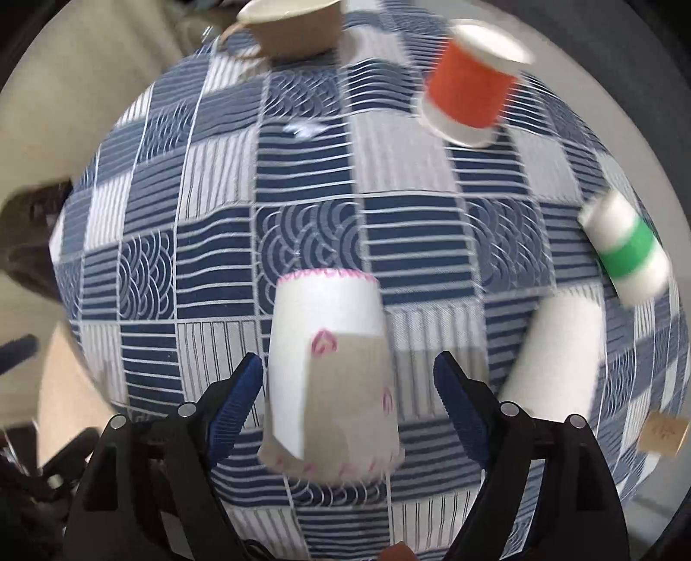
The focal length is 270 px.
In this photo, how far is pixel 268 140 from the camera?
18.1 centimetres

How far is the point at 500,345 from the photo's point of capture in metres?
0.160

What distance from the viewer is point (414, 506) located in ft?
0.482

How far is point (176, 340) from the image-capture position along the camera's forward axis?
0.546ft

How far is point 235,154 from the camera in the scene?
0.593 feet

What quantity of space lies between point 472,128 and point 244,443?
0.938 ft

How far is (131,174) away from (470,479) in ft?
1.348

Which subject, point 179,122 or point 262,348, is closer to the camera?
point 262,348

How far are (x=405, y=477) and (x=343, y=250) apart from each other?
16.8 centimetres

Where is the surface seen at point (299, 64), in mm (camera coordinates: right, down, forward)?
(-45, -221, 191)

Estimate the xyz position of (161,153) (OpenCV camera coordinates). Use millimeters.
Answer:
(-176, -128, 186)

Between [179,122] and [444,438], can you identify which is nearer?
[444,438]

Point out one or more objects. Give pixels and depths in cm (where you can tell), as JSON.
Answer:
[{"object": "small brown tag", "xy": [663, 436]}, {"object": "blue checked tablecloth", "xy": [215, 241], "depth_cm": 17.3}, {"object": "orange cup", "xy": [468, 82], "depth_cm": 11.6}, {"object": "plain white cup", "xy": [557, 345]}, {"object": "green-banded cup", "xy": [626, 248]}, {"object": "beige mug", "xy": [293, 26]}]

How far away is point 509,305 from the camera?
0.163m

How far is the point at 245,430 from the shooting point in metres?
0.158

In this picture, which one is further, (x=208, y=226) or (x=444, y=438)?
(x=208, y=226)

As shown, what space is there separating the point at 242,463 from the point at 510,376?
0.204 meters

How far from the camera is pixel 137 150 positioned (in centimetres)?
18.8
